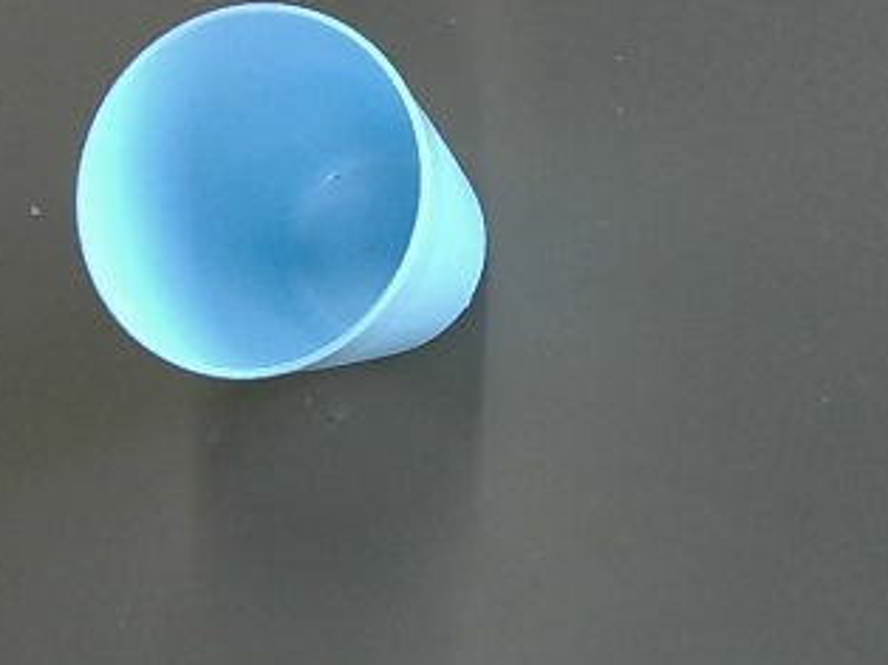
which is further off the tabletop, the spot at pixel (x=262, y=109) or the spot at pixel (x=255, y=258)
The spot at pixel (x=262, y=109)
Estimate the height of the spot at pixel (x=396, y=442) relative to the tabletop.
Approx. 0 millimeters
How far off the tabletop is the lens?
Approx. 325 millimeters
